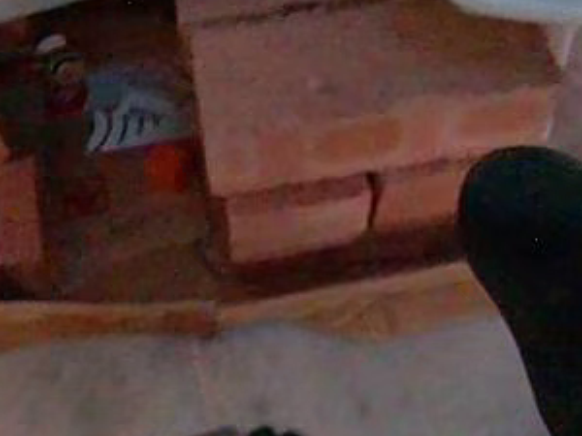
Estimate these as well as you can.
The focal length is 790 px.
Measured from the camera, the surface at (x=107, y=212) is 24 in away.
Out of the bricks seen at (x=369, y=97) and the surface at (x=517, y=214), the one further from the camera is the bricks seen at (x=369, y=97).
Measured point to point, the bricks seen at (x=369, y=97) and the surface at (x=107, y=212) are 10 in apart.
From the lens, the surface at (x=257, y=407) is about 22 in away.
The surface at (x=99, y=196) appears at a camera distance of 25 in.
